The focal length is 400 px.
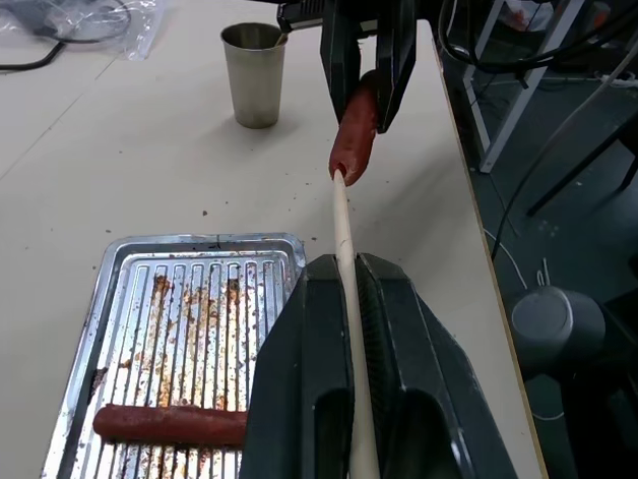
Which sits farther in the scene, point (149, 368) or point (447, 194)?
point (447, 194)

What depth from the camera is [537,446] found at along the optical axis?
0.739ft

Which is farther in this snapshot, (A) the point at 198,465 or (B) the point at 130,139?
(B) the point at 130,139

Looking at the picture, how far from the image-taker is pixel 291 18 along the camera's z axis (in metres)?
0.297

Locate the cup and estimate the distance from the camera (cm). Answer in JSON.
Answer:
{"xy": [254, 72], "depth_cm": 37.5}

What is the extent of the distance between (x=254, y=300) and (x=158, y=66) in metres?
0.367

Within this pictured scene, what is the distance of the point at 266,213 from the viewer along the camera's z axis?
332mm

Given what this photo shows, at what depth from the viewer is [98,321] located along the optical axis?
25.3 centimetres

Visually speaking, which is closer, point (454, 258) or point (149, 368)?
point (149, 368)

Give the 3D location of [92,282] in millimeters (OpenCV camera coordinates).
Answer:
(-158, 30, 274)

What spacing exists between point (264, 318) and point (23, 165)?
0.273 metres

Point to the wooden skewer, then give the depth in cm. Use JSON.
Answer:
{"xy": [343, 230], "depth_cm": 10.9}

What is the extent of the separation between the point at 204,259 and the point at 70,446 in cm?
13.8

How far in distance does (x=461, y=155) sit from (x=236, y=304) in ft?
0.907

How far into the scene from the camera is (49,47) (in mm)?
491

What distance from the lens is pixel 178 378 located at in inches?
9.21

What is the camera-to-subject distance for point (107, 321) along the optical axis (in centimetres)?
25.5

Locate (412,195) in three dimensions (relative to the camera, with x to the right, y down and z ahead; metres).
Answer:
(0.084, -0.039, 0.359)

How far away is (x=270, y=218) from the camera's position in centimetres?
32.8
